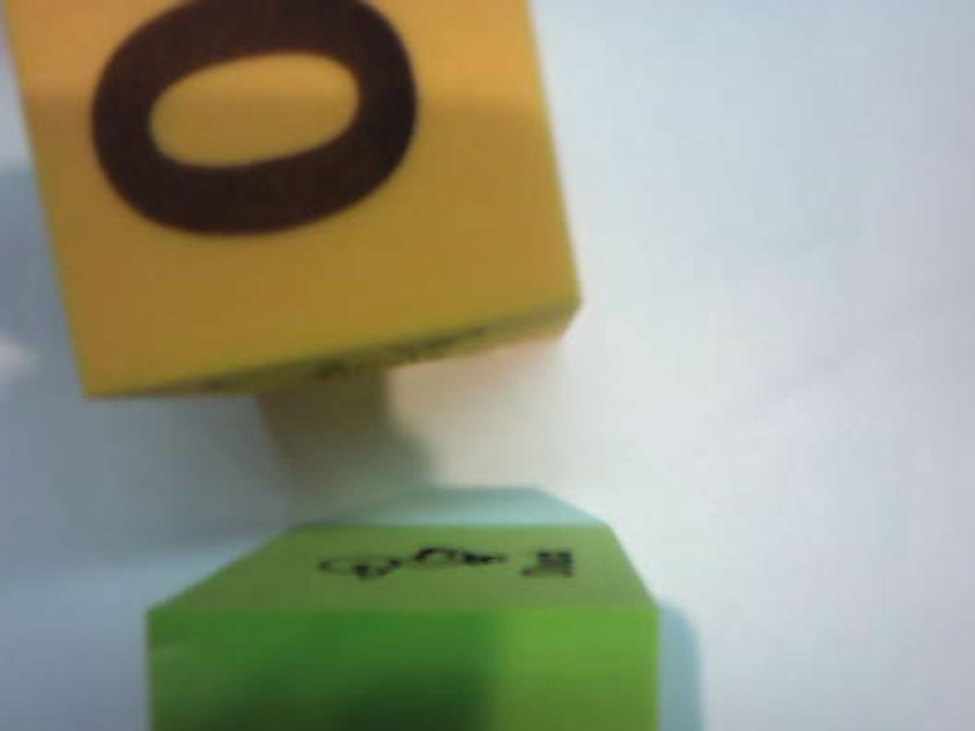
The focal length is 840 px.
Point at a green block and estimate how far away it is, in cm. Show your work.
Location: (444, 632)
Opposite edges: (152, 688), (654, 688)
Size in the image = 654 − 152 = 502 px
True size ≈ 4.8 cm
Depth = focal length × true size / size in the image = 840 × 4.8 / 502 = 8.0 cm
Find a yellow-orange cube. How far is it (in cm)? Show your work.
Location: (296, 189)
Opposite edges: (47, 209), (548, 122)
Size in the image = √((548 − 47)² + (209 − 122)²) = 508 px
True size ≈ 4.9 cm
Depth = focal length × true size / size in the image = 840 × 4.9 / 508 = 8.1 cm
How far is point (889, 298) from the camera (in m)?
0.127
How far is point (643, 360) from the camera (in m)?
0.130
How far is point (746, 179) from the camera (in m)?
0.127
